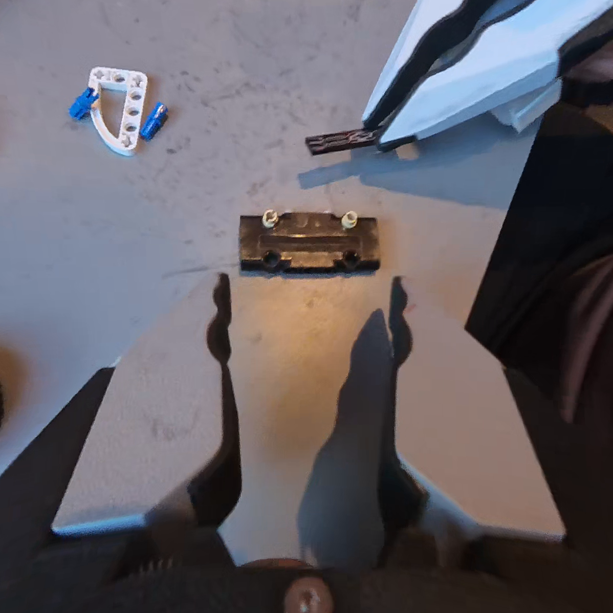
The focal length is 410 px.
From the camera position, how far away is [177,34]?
19.7 cm

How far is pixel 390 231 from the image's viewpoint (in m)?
0.18

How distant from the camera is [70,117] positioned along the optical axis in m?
0.18

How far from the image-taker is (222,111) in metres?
0.19

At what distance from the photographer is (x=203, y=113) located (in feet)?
0.61

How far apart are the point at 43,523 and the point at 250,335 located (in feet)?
0.34

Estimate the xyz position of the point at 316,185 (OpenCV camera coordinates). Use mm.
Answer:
(4, -53, 183)

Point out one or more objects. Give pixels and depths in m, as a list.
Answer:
- black block (309, 245): 0.168 m

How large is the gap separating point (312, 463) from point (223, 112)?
0.508 feet

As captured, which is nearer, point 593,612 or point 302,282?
point 593,612

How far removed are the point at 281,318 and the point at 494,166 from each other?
4.97 inches

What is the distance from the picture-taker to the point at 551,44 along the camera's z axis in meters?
0.13

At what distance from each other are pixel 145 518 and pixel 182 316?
56mm

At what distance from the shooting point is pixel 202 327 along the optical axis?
104 millimetres

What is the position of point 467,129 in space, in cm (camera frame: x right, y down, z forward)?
(7.8, -8.5, 20.1)

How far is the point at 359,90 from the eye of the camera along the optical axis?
7.88 inches
